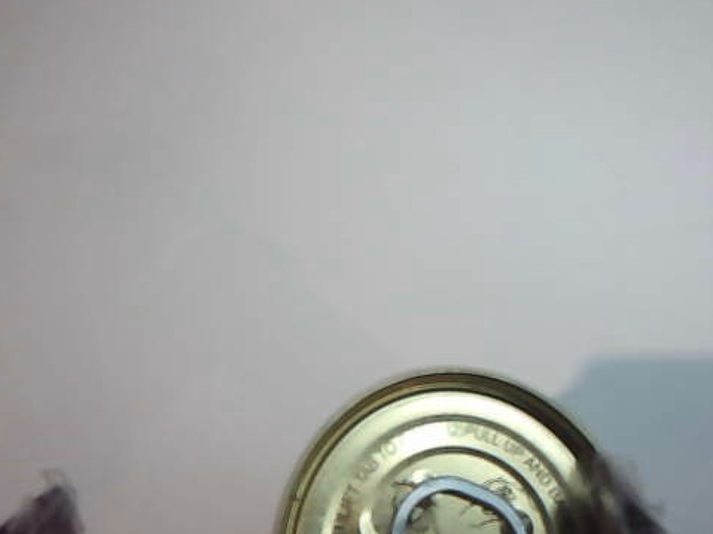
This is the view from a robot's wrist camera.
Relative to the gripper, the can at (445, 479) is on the right.
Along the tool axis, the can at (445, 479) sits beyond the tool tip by 0.9 cm.
